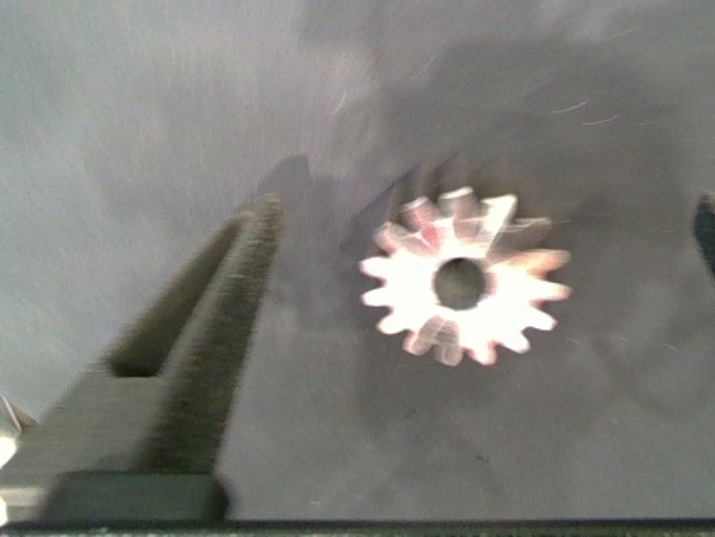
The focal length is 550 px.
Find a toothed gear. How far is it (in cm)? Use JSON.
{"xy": [466, 231], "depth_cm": 12.6}
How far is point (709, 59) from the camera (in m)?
0.135
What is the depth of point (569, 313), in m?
0.170
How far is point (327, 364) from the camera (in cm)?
18.2
